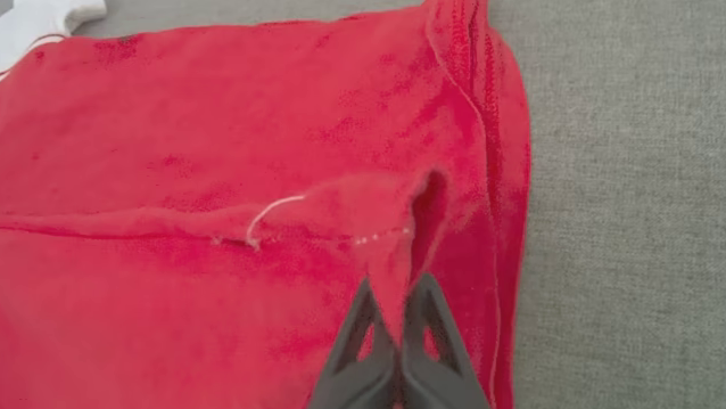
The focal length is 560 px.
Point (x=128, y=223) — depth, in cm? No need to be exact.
23
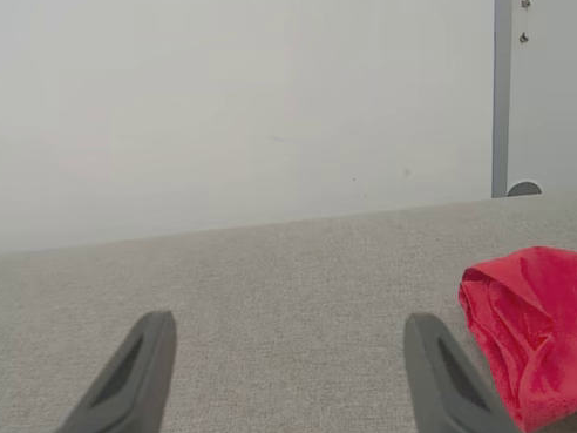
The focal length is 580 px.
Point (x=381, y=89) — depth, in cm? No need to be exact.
69
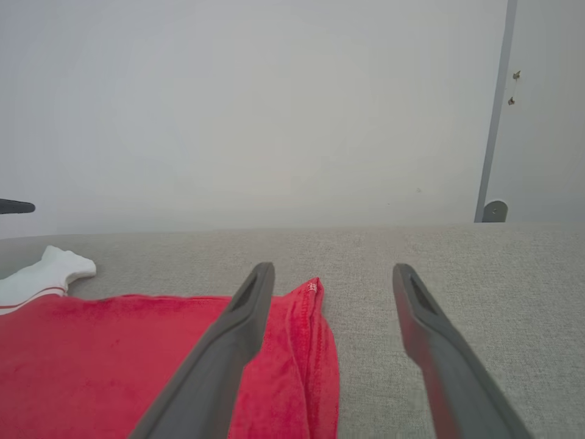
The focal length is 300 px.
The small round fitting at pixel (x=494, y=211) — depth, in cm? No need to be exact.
53
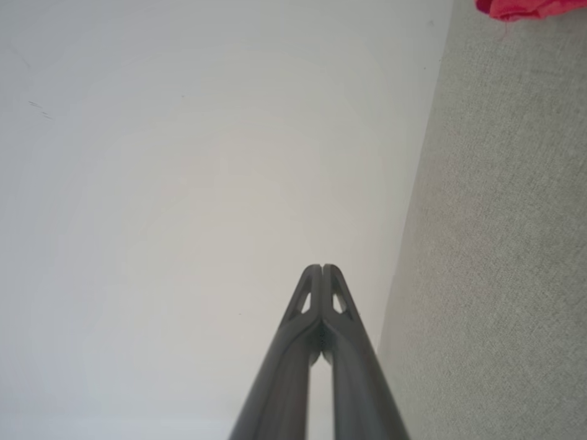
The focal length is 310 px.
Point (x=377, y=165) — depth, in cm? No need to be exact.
62
